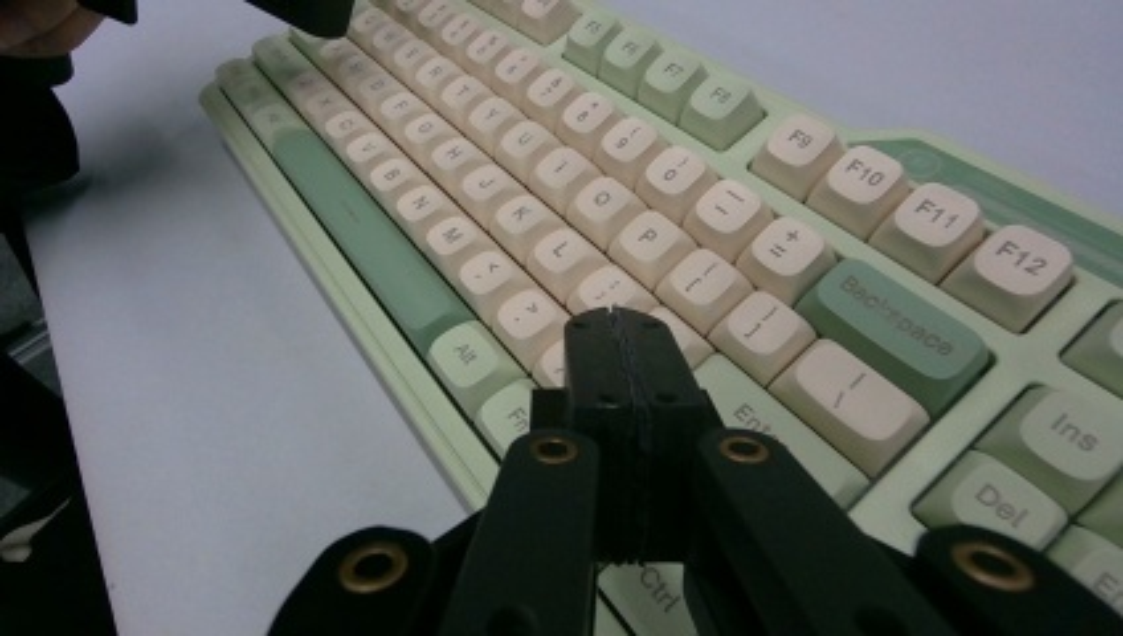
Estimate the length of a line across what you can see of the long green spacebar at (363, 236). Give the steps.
Physical size ≈ 1.7 cm
Endpoints: (345, 252), (388, 217)
Size in pixels = √((388 - 345)² + (252 - 217)²) = 55 px
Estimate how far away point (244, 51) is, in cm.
31.2
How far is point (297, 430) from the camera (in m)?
0.176
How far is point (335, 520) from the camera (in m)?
0.158
